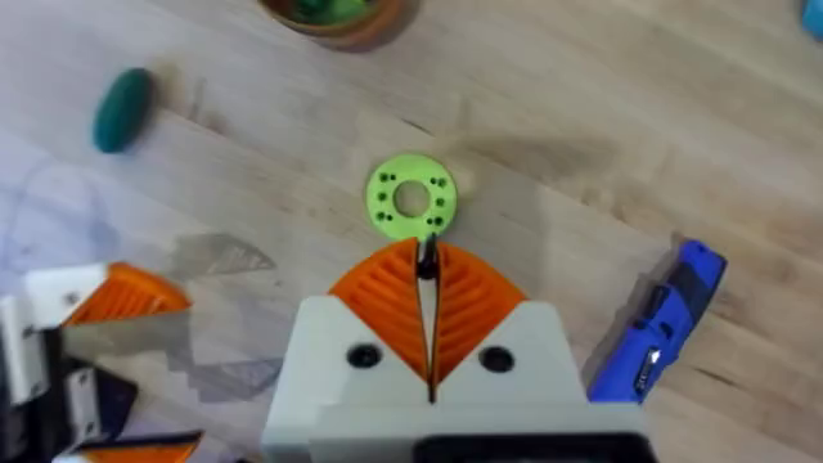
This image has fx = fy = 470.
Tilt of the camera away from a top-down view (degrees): 10°
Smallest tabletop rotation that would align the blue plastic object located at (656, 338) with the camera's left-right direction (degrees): 62°
